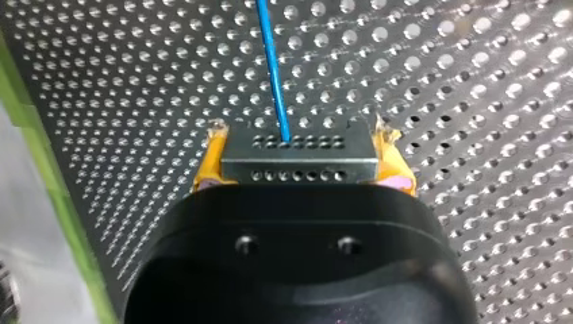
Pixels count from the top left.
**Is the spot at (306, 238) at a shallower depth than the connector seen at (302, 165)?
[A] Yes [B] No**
A

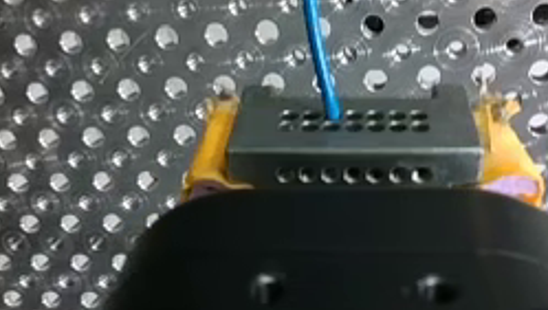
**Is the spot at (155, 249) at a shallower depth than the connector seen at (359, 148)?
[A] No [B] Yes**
B

